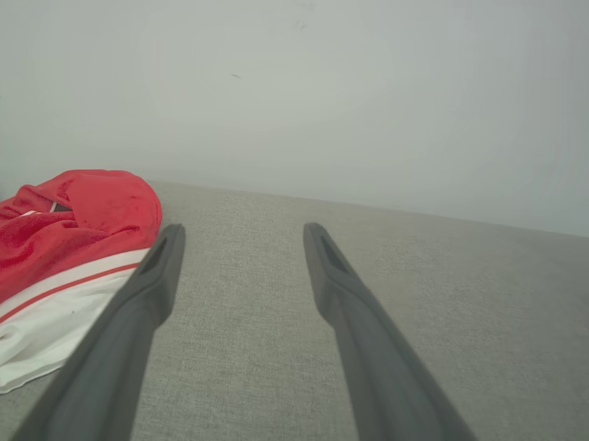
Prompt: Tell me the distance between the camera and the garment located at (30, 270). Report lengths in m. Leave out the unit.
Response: 0.206

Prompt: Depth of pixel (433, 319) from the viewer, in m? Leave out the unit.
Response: 0.292

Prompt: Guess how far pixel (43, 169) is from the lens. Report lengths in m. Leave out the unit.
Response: 0.630

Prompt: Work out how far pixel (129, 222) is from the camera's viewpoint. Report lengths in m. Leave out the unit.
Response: 0.259

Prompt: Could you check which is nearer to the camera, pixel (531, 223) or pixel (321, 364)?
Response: pixel (321, 364)

